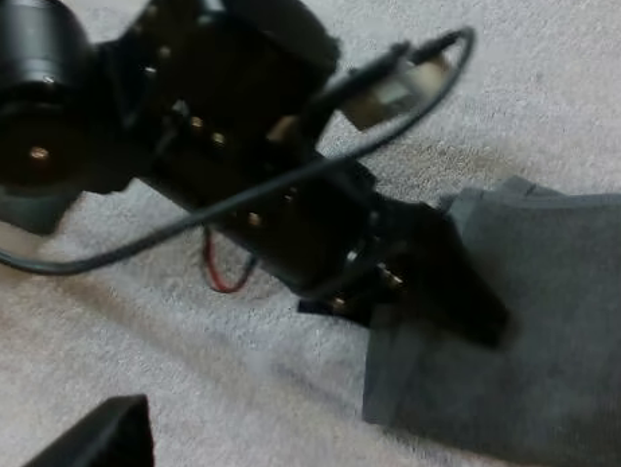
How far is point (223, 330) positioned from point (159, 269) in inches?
2.69

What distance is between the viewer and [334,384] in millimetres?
453

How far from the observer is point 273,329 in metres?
0.483

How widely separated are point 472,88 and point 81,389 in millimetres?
306

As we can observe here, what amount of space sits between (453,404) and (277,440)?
0.334ft

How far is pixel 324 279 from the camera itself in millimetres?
365

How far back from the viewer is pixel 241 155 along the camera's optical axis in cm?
31.6

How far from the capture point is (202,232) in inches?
21.16

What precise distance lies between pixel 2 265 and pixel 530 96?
1.222 feet

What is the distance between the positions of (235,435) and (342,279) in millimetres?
147

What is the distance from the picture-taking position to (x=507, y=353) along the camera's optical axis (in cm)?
41.2

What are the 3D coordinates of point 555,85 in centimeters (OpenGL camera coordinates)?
(15.1, 9.1, -49.8)

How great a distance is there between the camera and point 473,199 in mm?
468

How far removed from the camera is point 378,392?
1.418 feet

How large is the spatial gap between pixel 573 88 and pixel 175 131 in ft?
0.945

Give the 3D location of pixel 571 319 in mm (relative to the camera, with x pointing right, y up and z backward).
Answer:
(131, -43, -410)

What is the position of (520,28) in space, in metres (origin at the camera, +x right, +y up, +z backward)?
(0.136, 0.132, -0.524)

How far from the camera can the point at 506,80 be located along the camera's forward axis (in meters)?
0.510
